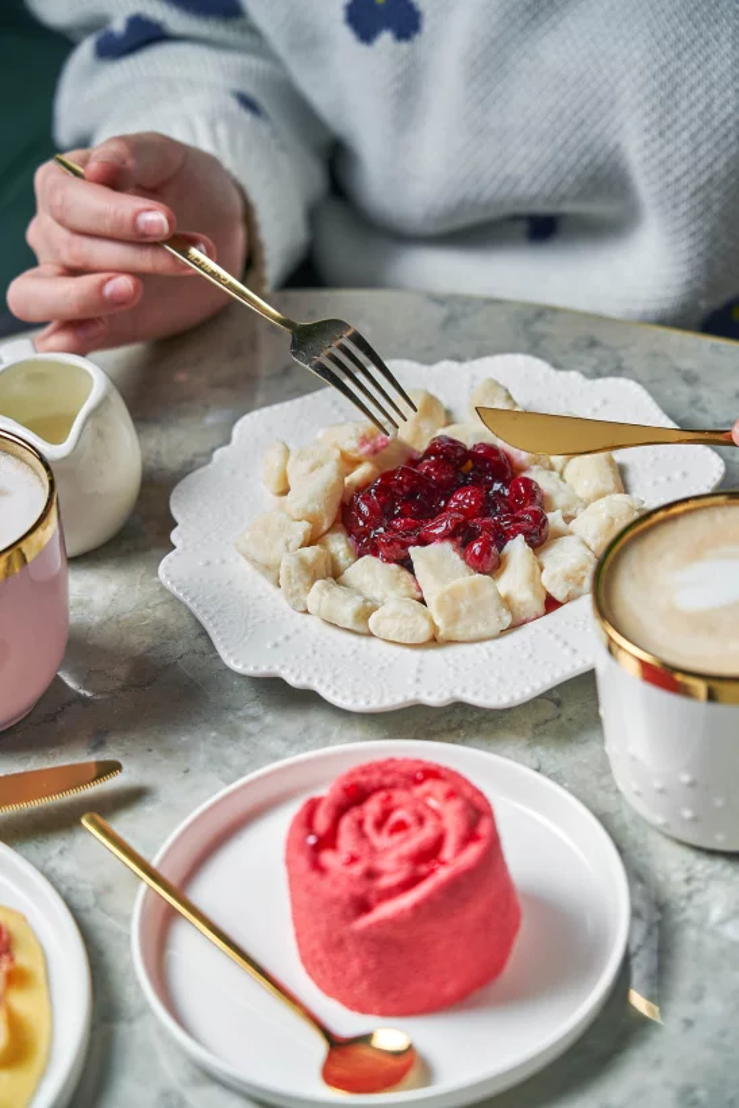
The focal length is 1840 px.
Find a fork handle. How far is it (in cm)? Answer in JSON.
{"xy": [203, 262], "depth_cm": 87.8}
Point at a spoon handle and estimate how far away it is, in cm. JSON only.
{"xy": [199, 918], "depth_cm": 61.1}
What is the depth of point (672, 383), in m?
0.92
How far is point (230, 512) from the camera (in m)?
0.83
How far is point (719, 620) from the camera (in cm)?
60.6
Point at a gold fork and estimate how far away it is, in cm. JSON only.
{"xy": [308, 338], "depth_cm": 86.3}
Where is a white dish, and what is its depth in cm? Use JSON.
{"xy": [366, 658], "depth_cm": 72.5}
